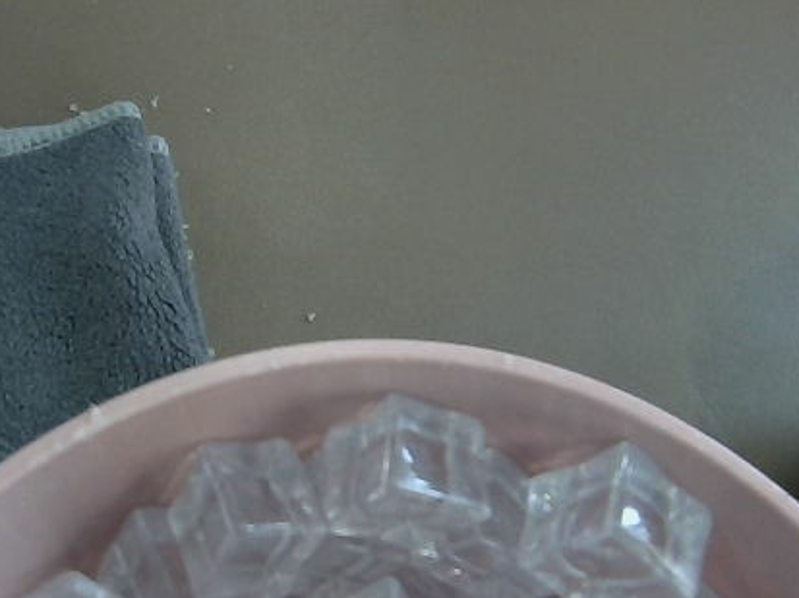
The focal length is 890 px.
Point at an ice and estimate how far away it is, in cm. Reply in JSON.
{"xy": [244, 513], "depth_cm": 15.6}
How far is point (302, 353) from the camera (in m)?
0.145
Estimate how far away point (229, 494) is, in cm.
15.8
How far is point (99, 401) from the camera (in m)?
0.222
